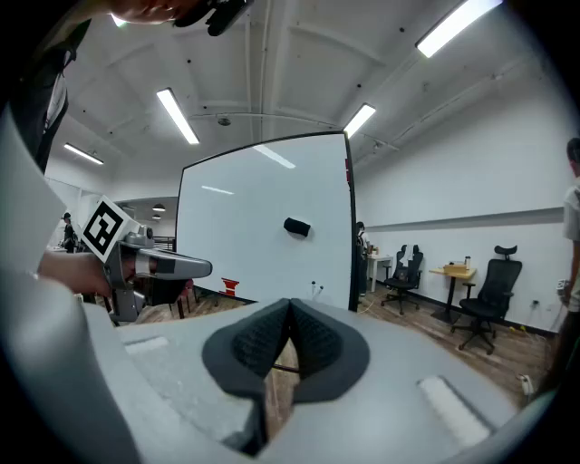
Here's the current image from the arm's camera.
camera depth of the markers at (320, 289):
60 centimetres
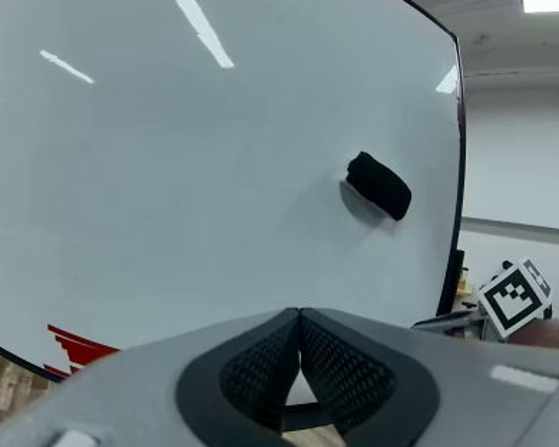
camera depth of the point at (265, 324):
9 centimetres
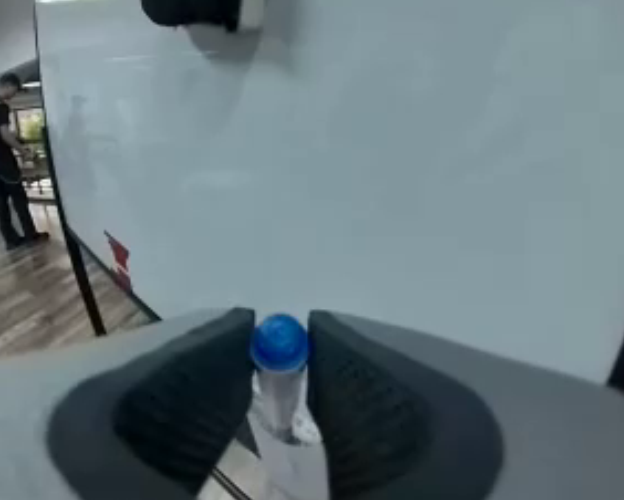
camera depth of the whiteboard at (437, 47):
13 centimetres
